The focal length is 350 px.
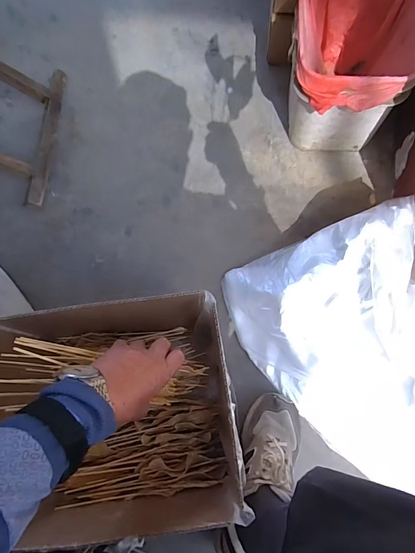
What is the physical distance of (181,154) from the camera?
78.7 centimetres

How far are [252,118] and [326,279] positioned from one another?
42.3 cm

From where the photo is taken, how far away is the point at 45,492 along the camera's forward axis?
264 millimetres

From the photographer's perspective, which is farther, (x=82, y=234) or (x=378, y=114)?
(x=82, y=234)

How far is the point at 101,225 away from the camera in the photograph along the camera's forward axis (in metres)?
0.750

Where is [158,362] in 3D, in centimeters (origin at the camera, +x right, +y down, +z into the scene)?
(-5.7, 10.1, 40.3)

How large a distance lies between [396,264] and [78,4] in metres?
0.962

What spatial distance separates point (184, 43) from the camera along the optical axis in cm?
86.9

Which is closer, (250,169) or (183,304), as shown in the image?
(183,304)

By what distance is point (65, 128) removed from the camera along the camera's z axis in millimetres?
816

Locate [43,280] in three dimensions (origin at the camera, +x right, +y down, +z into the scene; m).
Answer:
(-0.325, 0.010, 0.714)

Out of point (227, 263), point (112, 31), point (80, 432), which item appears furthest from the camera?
point (112, 31)

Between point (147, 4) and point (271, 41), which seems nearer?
point (271, 41)

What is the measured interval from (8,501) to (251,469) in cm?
37.9

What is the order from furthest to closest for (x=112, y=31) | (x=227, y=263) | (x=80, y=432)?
(x=112, y=31) > (x=227, y=263) > (x=80, y=432)

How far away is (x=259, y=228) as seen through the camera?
73.1 cm

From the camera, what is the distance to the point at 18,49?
0.877 metres

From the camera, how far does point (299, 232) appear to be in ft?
2.389

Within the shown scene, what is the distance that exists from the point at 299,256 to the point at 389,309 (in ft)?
0.582

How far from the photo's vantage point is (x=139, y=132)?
807 mm

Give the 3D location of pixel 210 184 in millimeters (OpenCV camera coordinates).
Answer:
(8, -196, 765)

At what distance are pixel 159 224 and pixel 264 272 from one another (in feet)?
0.806

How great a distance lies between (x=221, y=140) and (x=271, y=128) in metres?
0.114
